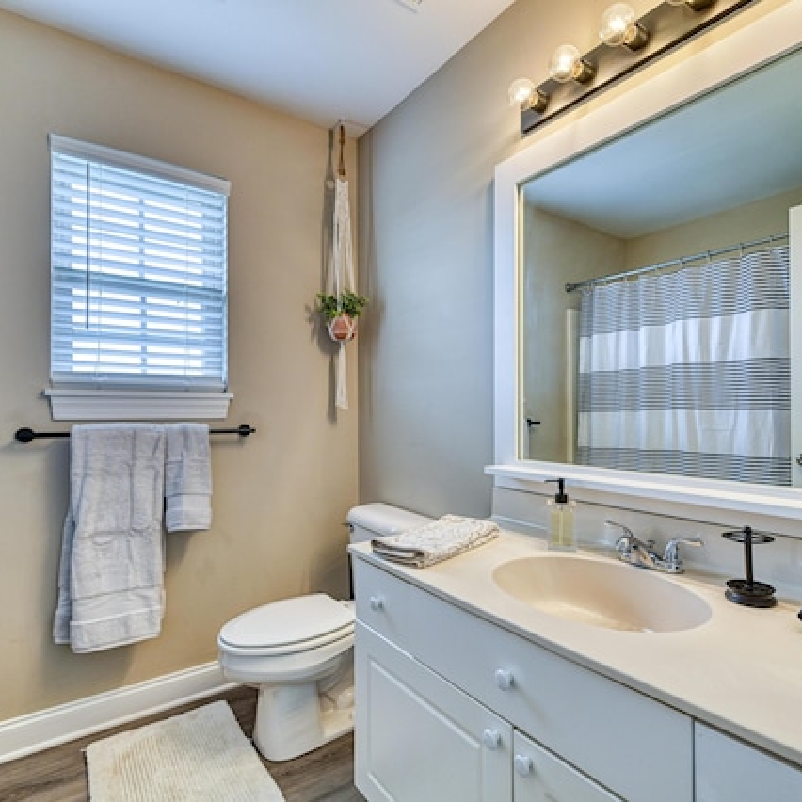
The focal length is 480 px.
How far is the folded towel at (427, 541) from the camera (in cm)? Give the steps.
Opposite edges: (381, 557), (494, 522)
Actual span ≈ 31.3 cm
Span in the image = √((494 - 381)² + (557 - 522)²) = 118 px
Depth = focal length × actual span / span in the image = 480 × 31.3 / 118 = 127.3 cm
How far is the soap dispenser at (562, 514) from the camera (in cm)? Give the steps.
Opposite edges: (559, 477), (562, 551)
Actual span ≈ 19.6 cm
Span in the image = √((562 - 559)² + (551 - 477)²) = 74 px
Depth = focal length × actual span / span in the image = 480 × 19.6 / 74 = 127.1 cm
